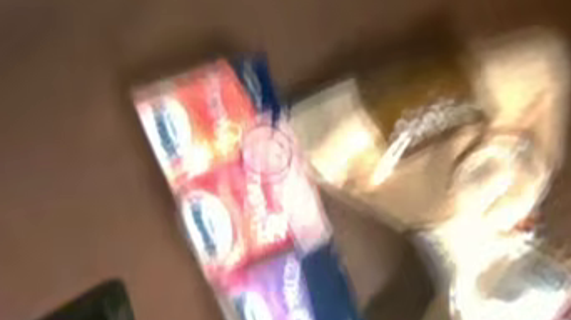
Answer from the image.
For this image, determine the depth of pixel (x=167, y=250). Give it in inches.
13.5 inches

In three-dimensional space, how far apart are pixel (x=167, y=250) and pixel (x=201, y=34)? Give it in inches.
5.5 inches

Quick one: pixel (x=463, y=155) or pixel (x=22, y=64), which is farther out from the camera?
pixel (x=22, y=64)

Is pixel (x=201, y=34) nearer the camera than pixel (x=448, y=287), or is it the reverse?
pixel (x=448, y=287)

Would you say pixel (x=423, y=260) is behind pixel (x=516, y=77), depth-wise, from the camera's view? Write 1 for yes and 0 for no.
1

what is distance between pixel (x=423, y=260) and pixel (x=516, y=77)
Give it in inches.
5.0 inches

